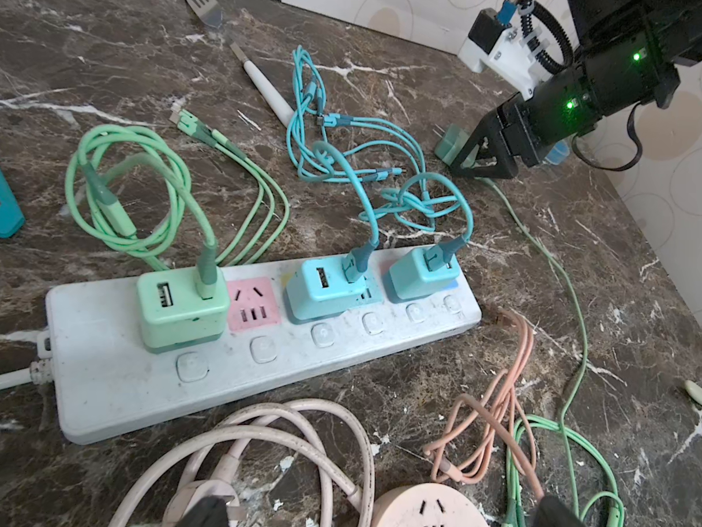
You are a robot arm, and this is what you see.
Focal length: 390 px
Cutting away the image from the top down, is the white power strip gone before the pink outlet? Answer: no
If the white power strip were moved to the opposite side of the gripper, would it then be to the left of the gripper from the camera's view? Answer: no
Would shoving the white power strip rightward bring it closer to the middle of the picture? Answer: yes
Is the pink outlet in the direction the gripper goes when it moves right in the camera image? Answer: no
